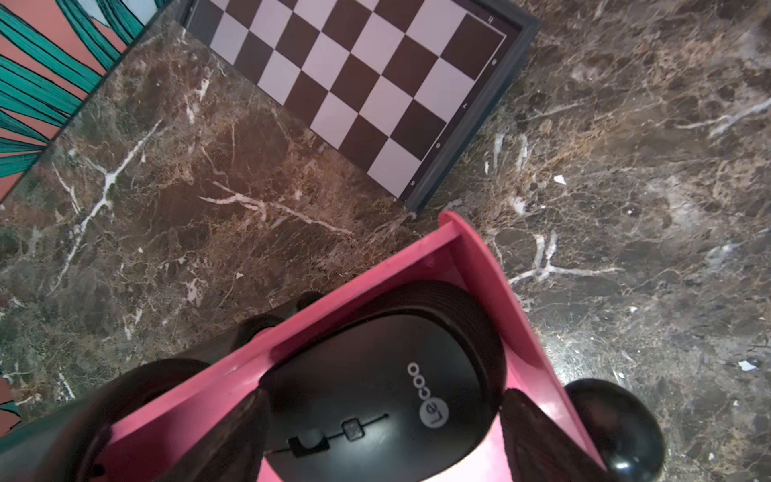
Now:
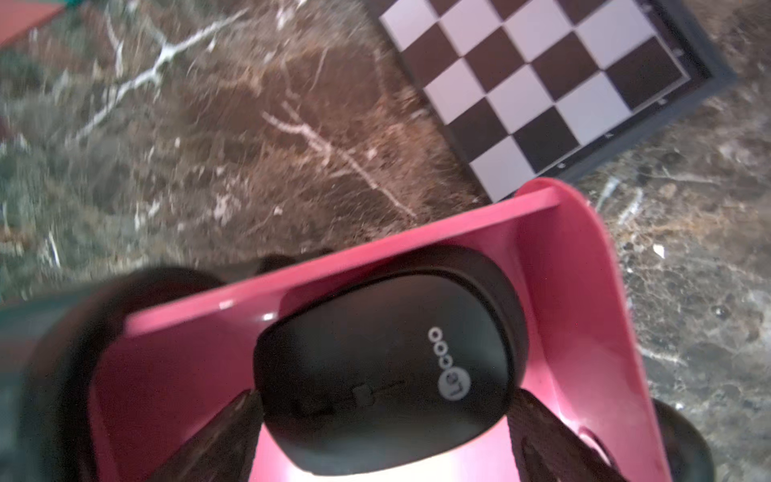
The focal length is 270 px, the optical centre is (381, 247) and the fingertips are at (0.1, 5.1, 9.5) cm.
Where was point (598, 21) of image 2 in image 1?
[421, 20]
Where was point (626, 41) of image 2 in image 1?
[448, 27]
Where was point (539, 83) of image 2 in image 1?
[396, 86]
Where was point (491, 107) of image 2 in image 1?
[367, 121]
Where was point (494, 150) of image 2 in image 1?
[381, 155]
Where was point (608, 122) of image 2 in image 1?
[461, 95]
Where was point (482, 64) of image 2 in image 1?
[347, 90]
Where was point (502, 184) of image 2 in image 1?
[399, 181]
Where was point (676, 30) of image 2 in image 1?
[481, 3]
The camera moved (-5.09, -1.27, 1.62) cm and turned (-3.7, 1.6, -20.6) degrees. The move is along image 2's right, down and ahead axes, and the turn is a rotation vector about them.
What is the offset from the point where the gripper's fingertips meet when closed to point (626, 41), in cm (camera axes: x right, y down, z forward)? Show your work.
Same point in image 1: (448, 27)
Lens distortion: small
Corrected for the turn = (448, 27) rotated by (3.7, -1.6, 20.6) degrees = (523, 38)
Parallax in x = 523 - 626 = -103 px
Pixels from centre = 523 - 381 = 142 px
Depth = (focal length × move right - pixels from centre × move ahead) / parallax = (270 × (-5.09) - 142 × 1.62) / (-103) = (-1374.3 - 230.04) / (-103) = -1604.34 / (-103) = 15.6 cm
Right of the camera ≈ 14.2 cm
Down from the camera ≈ -11.1 cm
Offset = (right, down, depth) - fingertips = (14.2, -11.1, 15.6) - (0.1, 5.1, 9.5) = (14.1, -16.2, 6.1) cm
Is that point where the fingertips would close? no
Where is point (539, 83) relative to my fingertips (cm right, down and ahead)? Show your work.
Same point in image 1: (396, 86)
Lens distortion: small
Corrected for the turn = (396, 86) rotated by (3.7, -1.6, 20.6) degrees = (450, 78)
Parallax in x = 450 - 539 = -89 px
Pixels from centre = 450 - 381 = 69 px
Depth = (focal length × move right - pixels from centre × move ahead) / parallax = (270 × (-5.09) - 69 × 1.62) / (-89) = (-1374.3 - 111.78) / (-89) = -1486.08 / (-89) = 16.7 cm
Right of the camera ≈ 9.8 cm
Down from the camera ≈ -9.5 cm
Offset = (right, down, depth) - fingertips = (9.8, -9.5, 16.7) - (0.1, 5.1, 9.5) = (9.7, -14.6, 7.2) cm
Is that point where the fingertips would close? no
